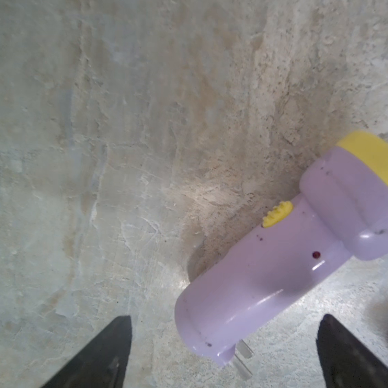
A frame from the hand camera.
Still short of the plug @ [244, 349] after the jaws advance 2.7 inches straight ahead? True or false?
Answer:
False
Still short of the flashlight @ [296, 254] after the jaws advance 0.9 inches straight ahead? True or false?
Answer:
False
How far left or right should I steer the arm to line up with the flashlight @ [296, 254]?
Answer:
3 centimetres to the right
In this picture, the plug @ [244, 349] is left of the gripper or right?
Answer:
Right
